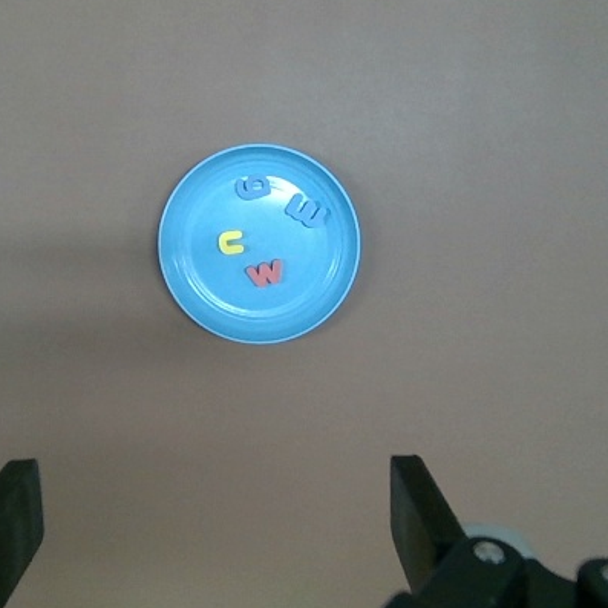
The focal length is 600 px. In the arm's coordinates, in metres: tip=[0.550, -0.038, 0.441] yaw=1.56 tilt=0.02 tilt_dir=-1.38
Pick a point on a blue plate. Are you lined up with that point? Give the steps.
Blue plate: at (258, 238)
Going straight down, the gripper lands at: (251, 255)
Offset right in the picture ≈ 0.007 m
Offset up in the picture ≈ 0.018 m
Picture right, in the arm's axes = (cos(yaw), sin(yaw)) = (cos(1.56), sin(1.56)) = (0.011, 1.000)
Picture up, in the arm's axes = (-sin(yaw), cos(yaw)) = (-1.000, 0.011)
Move = offset right × picture right + offset up × picture up = 0.007 × (0.011, 1.000) + 0.018 × (-1.000, 0.011) = (-0.018, 0.007) m
Goal = tip + move = (0.550, -0.038) + (-0.018, 0.007) = (0.532, -0.031) m
Length of the move = √((-0.018)² + 0.007²) = 0.019 m
Lined up (within 0.02 m)? 0.019 < 0.02, so yes
